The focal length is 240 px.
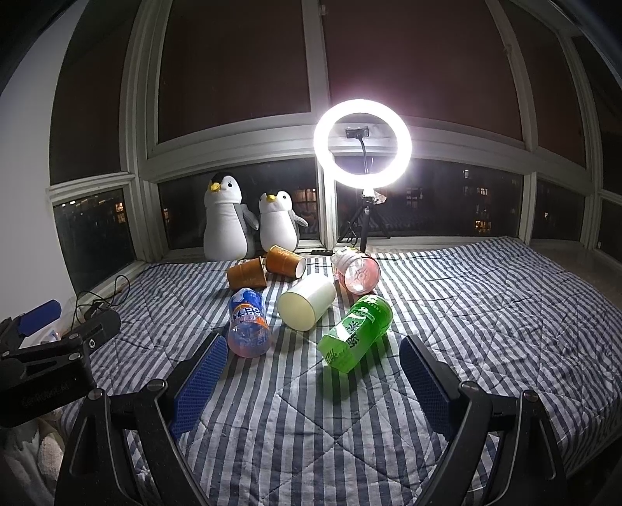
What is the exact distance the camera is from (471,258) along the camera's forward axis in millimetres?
609

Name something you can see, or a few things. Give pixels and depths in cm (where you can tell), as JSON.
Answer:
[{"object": "blue-orange cup", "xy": [247, 323], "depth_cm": 33.1}, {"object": "green cup", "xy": [356, 331], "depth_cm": 30.6}, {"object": "white cup", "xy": [306, 306], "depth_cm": 38.2}, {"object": "lit ring light", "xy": [363, 141]}, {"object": "pink cup", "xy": [356, 270], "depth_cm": 48.2}]

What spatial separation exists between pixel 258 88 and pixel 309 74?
17.6cm

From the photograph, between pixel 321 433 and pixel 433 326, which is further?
pixel 433 326

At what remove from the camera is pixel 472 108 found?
0.60m

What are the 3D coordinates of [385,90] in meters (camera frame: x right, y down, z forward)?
(0.246, -0.606, 0.620)

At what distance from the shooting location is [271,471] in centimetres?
17.8

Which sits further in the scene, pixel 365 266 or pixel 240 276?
pixel 240 276

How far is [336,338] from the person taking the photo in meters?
0.30

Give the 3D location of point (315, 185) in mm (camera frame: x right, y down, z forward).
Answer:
(10, -291, 792)

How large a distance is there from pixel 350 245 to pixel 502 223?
0.71m

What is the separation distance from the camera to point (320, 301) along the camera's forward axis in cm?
40.4

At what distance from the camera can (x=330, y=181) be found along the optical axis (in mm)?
740

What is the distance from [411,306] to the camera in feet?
1.46

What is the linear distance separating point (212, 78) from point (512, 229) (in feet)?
4.56

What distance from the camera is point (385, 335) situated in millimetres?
375

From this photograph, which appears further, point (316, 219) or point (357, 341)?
point (316, 219)

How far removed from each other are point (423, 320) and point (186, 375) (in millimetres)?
407
